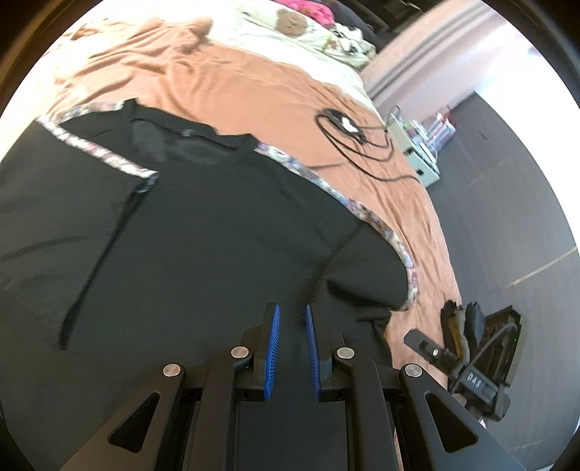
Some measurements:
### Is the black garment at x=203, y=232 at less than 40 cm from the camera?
Yes

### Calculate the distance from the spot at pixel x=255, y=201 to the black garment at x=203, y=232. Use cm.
6.9 cm

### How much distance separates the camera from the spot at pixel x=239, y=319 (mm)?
172 mm

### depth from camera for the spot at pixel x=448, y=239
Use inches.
46.4 in

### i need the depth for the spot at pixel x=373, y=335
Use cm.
24.6 cm

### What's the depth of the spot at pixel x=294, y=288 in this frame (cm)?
21.2 cm

